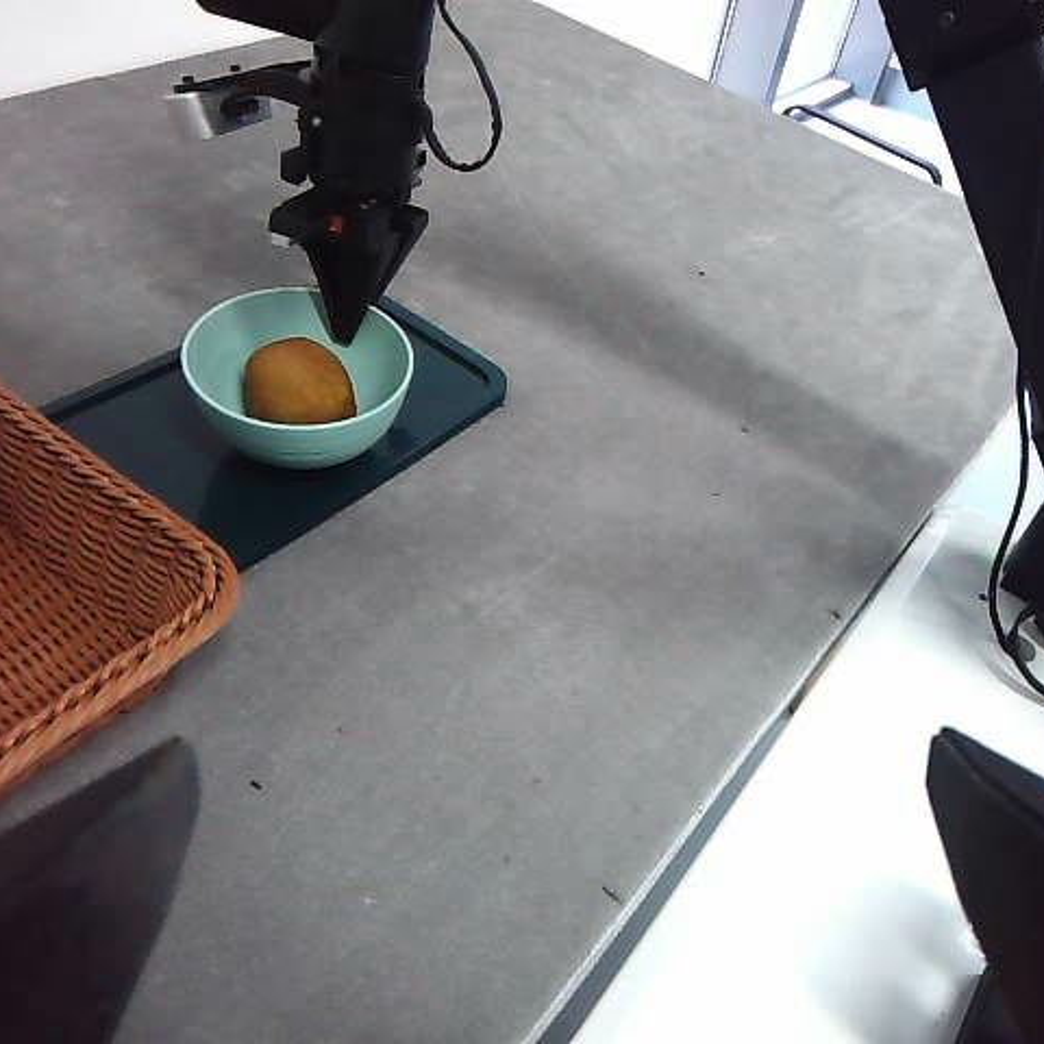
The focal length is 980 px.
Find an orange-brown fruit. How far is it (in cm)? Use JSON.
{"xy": [299, 381], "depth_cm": 54.1}
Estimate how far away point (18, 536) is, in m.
0.482
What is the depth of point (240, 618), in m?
0.485
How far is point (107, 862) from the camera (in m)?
0.101
